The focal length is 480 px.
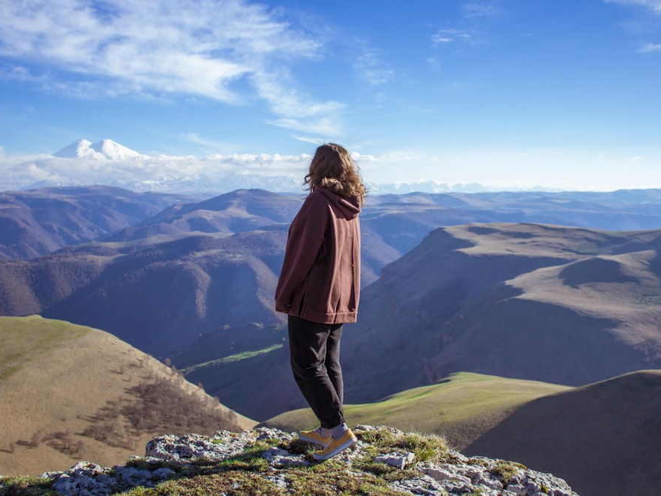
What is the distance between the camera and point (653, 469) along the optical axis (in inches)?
1019

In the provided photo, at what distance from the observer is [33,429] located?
5298 cm

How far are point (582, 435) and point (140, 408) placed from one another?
178 feet

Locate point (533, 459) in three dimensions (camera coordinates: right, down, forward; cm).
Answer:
(1285, 1341, 3048)

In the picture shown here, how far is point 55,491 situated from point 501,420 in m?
35.3

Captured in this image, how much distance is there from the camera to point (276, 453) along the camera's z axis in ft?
23.2

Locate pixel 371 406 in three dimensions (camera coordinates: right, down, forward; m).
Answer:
(4.85, 18.78, 57.03)

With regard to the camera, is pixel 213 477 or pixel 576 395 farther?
pixel 576 395

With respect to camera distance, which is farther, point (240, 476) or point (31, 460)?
point (31, 460)

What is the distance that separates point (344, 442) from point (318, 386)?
3.45 ft

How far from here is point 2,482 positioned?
7282 mm

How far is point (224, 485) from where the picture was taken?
5853 millimetres

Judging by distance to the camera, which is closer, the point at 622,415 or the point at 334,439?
the point at 334,439

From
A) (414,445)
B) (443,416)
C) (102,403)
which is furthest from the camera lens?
(102,403)

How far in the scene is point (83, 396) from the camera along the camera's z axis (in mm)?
63265

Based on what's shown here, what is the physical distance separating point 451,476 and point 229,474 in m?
3.11

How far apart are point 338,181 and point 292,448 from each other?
161 inches

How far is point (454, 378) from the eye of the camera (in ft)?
245

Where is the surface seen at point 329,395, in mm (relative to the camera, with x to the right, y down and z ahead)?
(-11, 2075, 6743)

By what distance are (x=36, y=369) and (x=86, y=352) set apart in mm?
9438

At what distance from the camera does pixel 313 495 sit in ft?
18.5

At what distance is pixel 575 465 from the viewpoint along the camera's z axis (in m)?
28.6

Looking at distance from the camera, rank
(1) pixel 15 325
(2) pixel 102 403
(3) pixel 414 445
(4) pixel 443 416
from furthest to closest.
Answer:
(1) pixel 15 325 > (2) pixel 102 403 > (4) pixel 443 416 > (3) pixel 414 445
